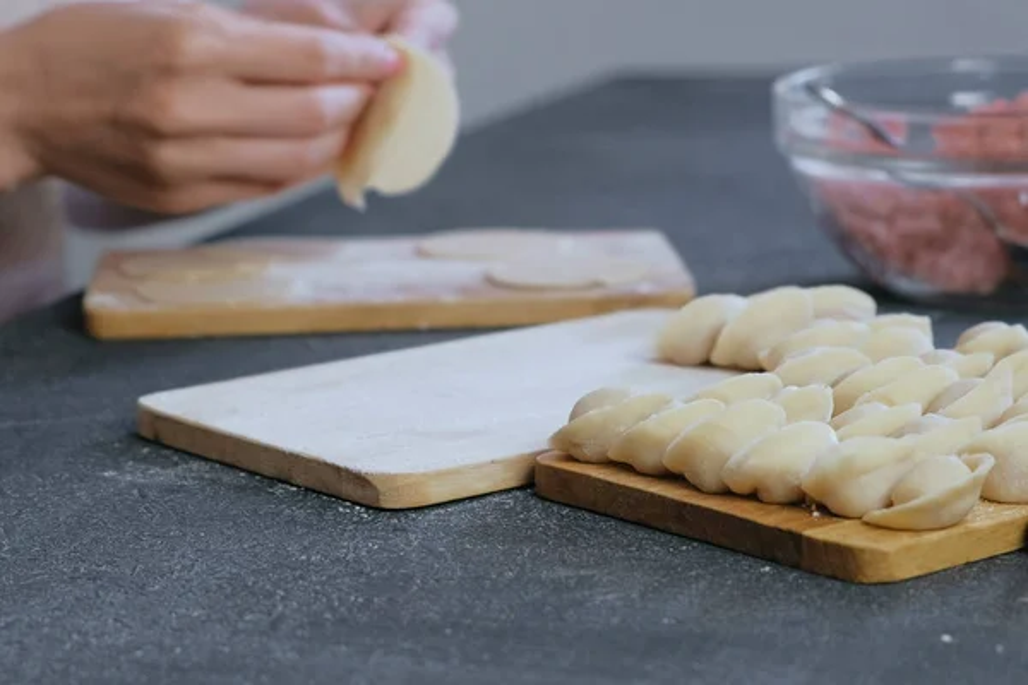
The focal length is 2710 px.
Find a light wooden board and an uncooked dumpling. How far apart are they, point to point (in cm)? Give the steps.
Light wooden board: pixel (370, 291), depth ~ 128.5 cm
Uncooked dumpling: pixel (401, 131), depth ~ 134.4 cm
Difference across the image ~ 8.2 cm
Depth difference = 134.4 - 128.5 = 5.9 cm
Distance = sqrt(difference across the image**2 + depth difference**2) = sqrt(8.2**2 + 5.9**2) = 10.1 cm
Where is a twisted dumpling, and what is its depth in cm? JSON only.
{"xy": [934, 494], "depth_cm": 92.2}
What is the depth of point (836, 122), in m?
1.267
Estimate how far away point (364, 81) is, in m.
1.318
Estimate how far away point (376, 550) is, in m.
0.955
